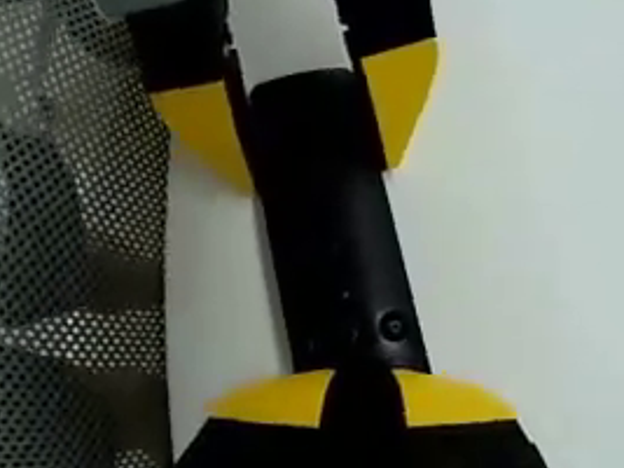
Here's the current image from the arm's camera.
Input: Estimate how far from the lens point column 239, row 403 is. In millimeters, please. Number only.
Output: 96
Input: Along the viewing direction, how far away is point column 185, row 162, in millimeters? Number only.
Output: 169
Input: Guess how far point column 555, row 214 is from the lens. In millimeters, please. Number only.
Output: 152
Input: From where this photo was taken, how far away is point column 202, row 298, in millimeters? Number only.
Output: 159
Input: Estimate the real-world distance between point column 220, row 324 and point column 382, row 106. In millimeters, please. Number only.
Output: 84
Input: Which one is farther, camera-wise: point column 382, row 106 or point column 220, row 324?
Output: point column 220, row 324
